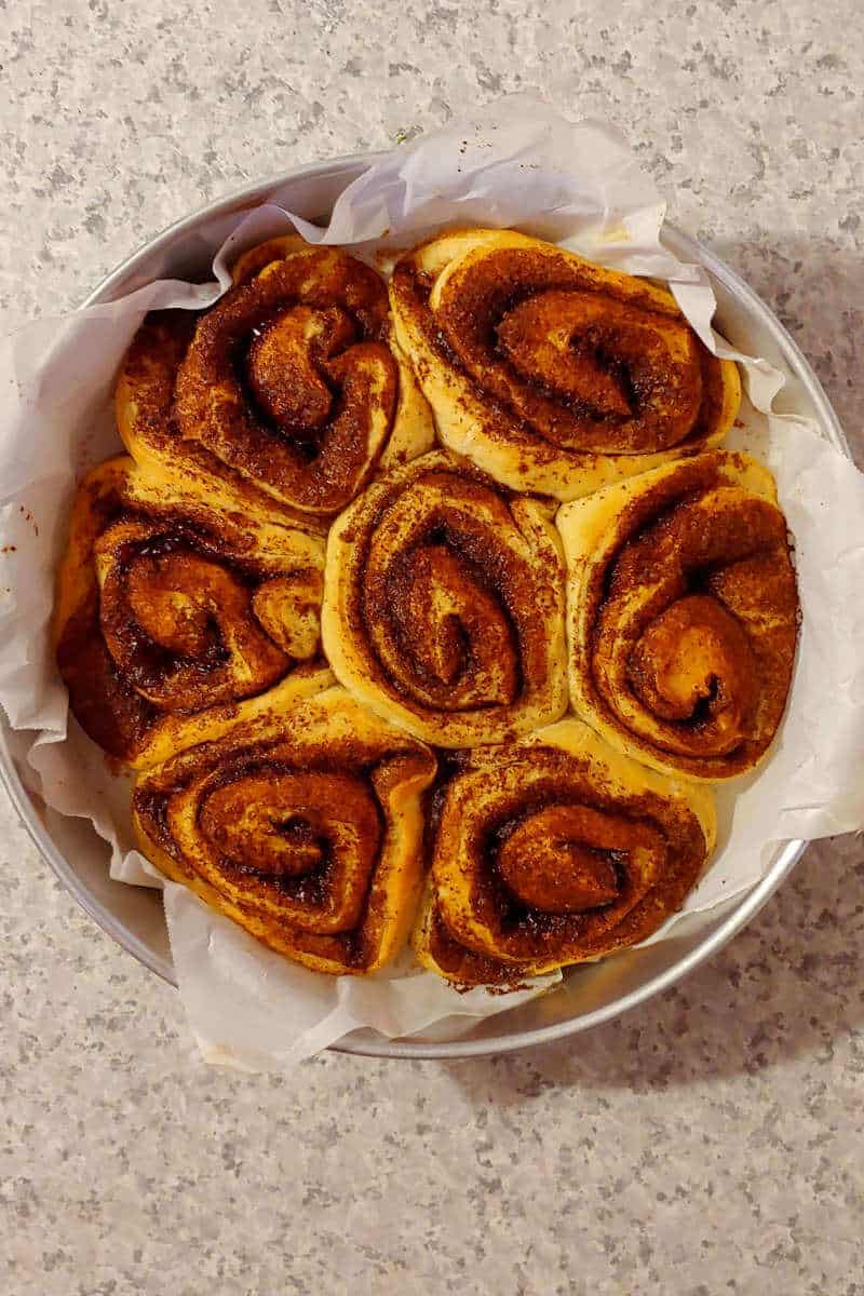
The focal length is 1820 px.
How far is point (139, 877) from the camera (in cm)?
47.0
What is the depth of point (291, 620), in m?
0.47
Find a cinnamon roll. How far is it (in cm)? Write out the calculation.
Location: (556, 362)
Edges: (390, 286), (721, 436)
Span in pixels = sqrt((721 - 390)^2 + (436 - 286)^2) = 363 px
Real span ≈ 9.2 cm
Depth = focal length * real span / span in pixels = 1820 * 9.2 / 363 = 46.1 cm
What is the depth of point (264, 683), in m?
0.47
